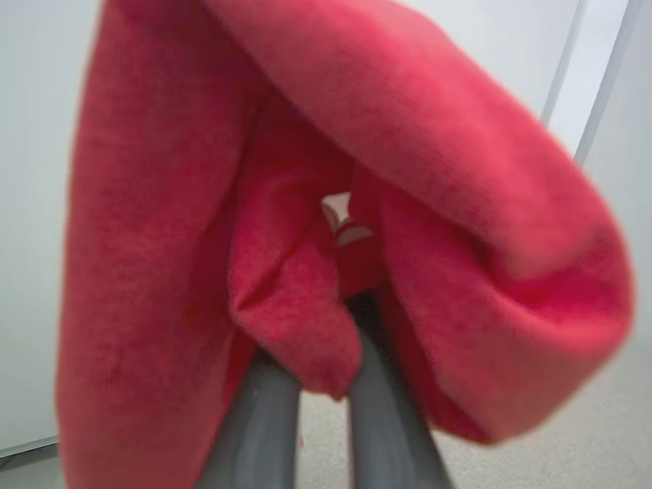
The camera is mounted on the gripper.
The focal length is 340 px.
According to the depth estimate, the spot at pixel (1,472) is 58.7 cm from the camera.
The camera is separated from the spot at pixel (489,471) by 36.2 cm.
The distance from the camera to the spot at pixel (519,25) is 72.0 cm.
